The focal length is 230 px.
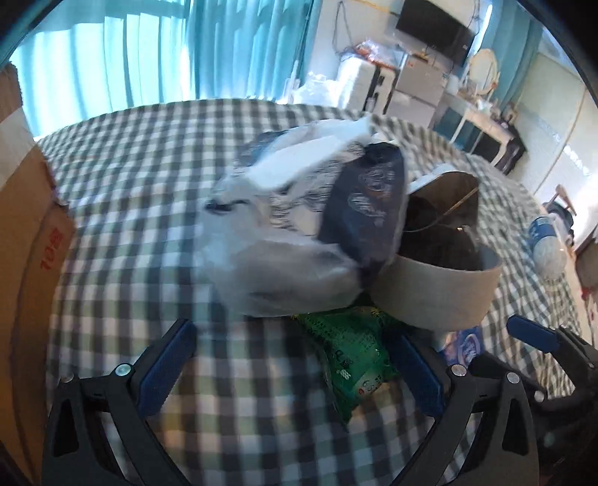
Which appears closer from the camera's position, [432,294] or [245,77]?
[432,294]

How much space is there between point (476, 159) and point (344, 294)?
412mm

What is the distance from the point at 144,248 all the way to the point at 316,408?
130mm

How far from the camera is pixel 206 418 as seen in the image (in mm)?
80

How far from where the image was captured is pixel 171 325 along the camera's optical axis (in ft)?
0.328

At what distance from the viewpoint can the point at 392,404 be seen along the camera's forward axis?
0.316 ft

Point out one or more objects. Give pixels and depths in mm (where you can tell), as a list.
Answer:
- glossy dark navy pouch [366,213]: 68 mm
- shiny green foil snack packet [351,359]: 92 mm
- crinkled translucent white plastic bag [284,262]: 60 mm
- brown corrugated cardboard carton [26,262]

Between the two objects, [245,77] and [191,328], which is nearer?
[191,328]

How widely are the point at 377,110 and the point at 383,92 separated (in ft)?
0.482

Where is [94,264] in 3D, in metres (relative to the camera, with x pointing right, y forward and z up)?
(-0.125, 0.107, -0.006)

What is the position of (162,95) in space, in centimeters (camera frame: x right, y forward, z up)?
(-83.0, 104.6, 103.7)

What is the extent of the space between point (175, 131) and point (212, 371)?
8.04 inches

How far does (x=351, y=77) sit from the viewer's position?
3.523 ft

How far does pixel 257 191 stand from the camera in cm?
6.2

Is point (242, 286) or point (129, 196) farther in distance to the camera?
point (129, 196)

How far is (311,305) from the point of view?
2.65 inches

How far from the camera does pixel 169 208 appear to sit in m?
0.136

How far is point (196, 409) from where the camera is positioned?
0.266 ft
